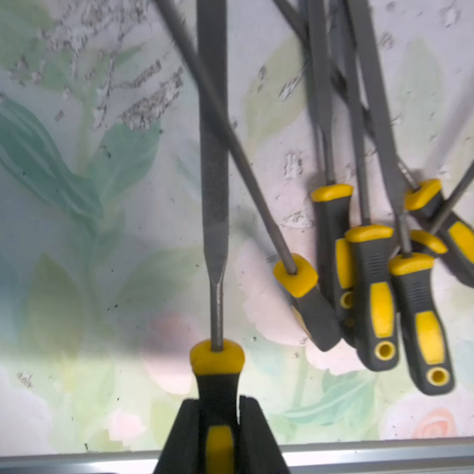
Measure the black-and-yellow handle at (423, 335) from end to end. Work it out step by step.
Physical size ≈ 5.6 cm
Endpoints: (410, 256), (433, 394)
Size in the image = √((433 − 410)² + (394 − 256)²) = 140 px
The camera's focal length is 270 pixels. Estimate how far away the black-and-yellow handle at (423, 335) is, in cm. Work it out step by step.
Depth = focal length × physical size ÷ size in the image = 270 × 5.6 ÷ 140 = 10.8 cm
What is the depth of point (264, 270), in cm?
13.2
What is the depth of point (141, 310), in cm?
12.9
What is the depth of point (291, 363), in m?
0.145
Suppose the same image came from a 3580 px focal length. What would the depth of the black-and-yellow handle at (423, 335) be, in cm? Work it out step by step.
Depth = focal length × physical size ÷ size in the image = 3580 × 5.6 ÷ 140 = 143.2 cm
